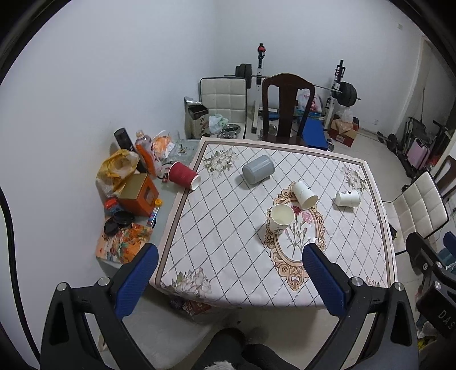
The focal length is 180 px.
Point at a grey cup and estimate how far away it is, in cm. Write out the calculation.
Position in the image: (257, 170)
Endpoints: (244, 177), (272, 162)
Apparent span = sqrt((272 - 244)**2 + (177 - 162)**2) = 32 px
Real span ~ 12.1 cm
Depth = focal length * real span / apparent span = 180 * 12.1 / 32 = 68.1 cm
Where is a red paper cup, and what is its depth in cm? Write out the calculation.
Position in the image: (179, 174)
Endpoints: (169, 168), (200, 184)
Apparent span = sqrt((200 - 169)**2 + (184 - 168)**2) = 35 px
Real span ~ 13.1 cm
Depth = focal length * real span / apparent span = 180 * 13.1 / 35 = 67.4 cm
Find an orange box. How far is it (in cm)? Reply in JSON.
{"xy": [138, 195], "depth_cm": 52.5}
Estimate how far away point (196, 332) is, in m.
0.53
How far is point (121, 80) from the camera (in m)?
0.49
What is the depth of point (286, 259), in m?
0.49
